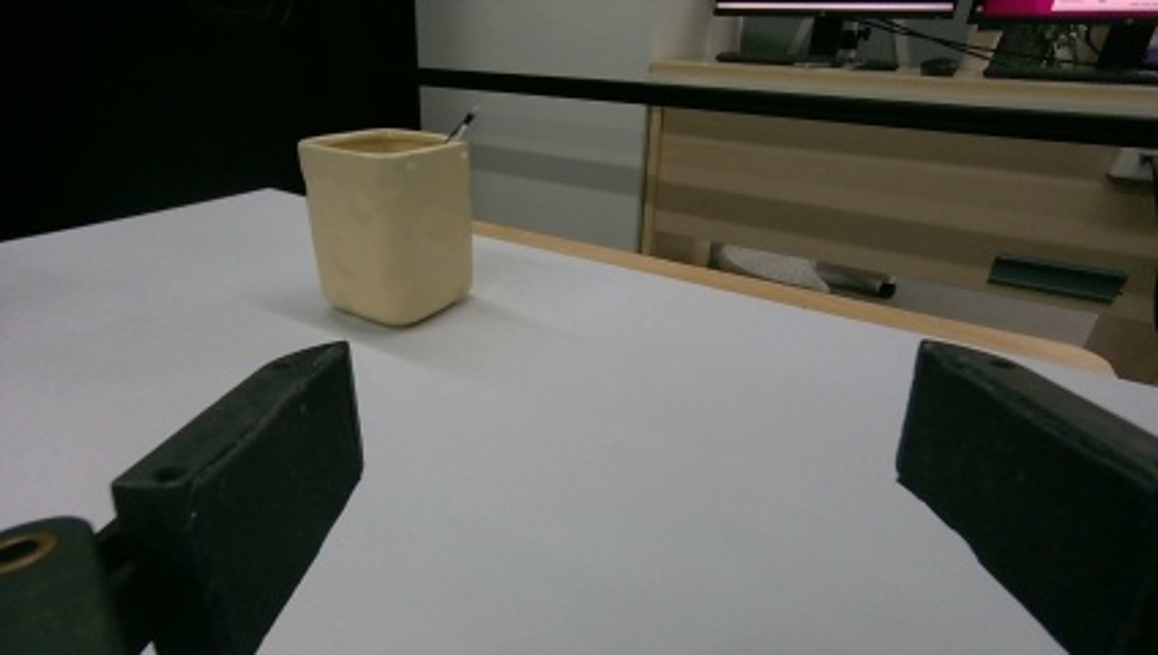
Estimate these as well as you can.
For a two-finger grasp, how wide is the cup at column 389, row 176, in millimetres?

Something like 97 millimetres.

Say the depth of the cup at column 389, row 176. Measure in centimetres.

33.0 centimetres or so.

